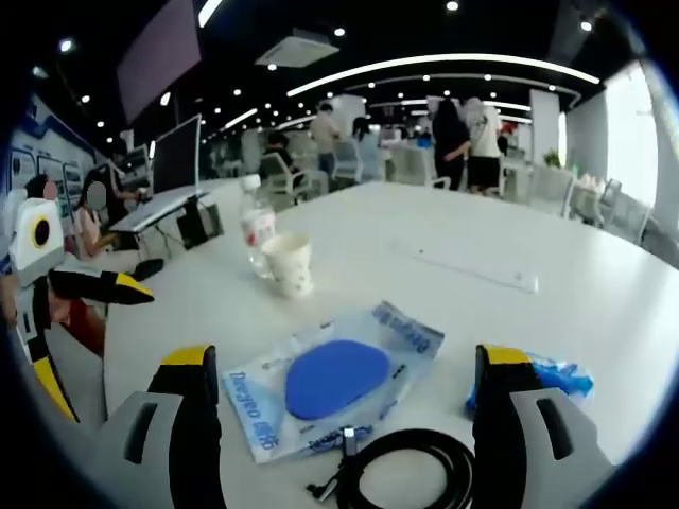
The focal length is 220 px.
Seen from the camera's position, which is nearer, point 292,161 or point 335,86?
point 292,161

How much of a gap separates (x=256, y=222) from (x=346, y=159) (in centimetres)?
264.5

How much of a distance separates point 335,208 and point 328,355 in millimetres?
567

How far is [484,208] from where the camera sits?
63.9 centimetres

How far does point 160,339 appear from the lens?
0.235 m

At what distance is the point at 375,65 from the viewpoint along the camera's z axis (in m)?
3.054

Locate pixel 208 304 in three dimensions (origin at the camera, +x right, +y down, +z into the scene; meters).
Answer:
(-0.222, 0.090, 0.314)

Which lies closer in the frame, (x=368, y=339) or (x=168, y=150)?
(x=368, y=339)

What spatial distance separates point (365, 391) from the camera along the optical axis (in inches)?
6.90

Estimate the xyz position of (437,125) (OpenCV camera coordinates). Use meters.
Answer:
(1.071, -1.427, 2.134)

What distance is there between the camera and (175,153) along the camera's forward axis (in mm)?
535

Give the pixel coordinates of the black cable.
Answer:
(407, 476)

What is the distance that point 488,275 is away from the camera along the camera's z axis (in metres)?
0.324

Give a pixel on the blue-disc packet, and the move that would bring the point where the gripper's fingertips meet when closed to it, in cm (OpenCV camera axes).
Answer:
[335, 383], offset (-1.9, 6.8, 5.5)

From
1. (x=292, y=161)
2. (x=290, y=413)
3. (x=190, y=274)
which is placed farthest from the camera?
(x=292, y=161)

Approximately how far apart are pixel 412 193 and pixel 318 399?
812 mm

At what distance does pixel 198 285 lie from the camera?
1.196ft

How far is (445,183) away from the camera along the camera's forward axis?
2.093 meters

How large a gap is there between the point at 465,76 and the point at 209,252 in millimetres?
5560
